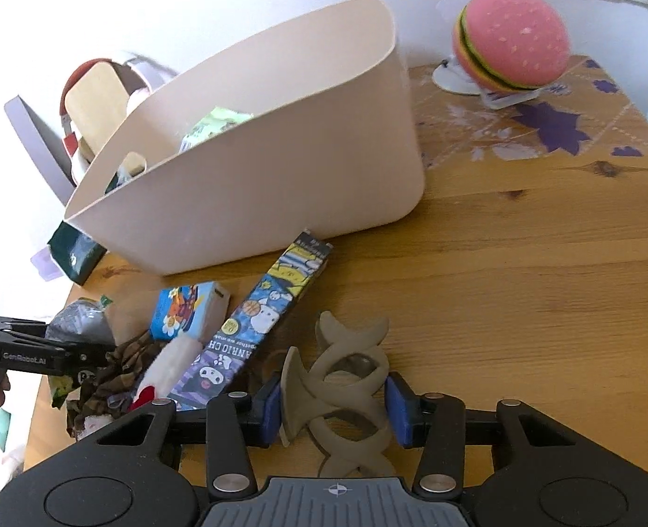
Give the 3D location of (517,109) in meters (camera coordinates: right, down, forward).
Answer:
(0.150, -0.128, 0.230)

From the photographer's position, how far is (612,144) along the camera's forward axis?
0.579 ft

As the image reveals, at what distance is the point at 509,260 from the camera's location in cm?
16.8

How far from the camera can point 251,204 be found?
19.3cm

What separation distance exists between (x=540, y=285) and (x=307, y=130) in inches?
5.30

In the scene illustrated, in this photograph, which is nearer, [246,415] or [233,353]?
[246,415]

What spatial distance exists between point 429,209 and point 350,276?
0.213 ft

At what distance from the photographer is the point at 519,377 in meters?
0.133

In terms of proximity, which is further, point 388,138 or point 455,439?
point 388,138

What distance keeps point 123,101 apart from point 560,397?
49.7 cm

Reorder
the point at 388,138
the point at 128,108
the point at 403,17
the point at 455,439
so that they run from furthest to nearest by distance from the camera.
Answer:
the point at 128,108 > the point at 403,17 > the point at 388,138 > the point at 455,439

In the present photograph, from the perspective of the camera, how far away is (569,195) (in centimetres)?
17.2

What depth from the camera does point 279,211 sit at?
0.653ft

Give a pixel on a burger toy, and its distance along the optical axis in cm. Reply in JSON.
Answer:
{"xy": [510, 36], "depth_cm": 16.7}

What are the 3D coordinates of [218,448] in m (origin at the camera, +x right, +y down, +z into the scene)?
(-0.023, 0.039, 0.065)

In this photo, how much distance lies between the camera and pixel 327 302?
0.204 meters

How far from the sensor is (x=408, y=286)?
18.6 centimetres

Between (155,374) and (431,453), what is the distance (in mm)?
169
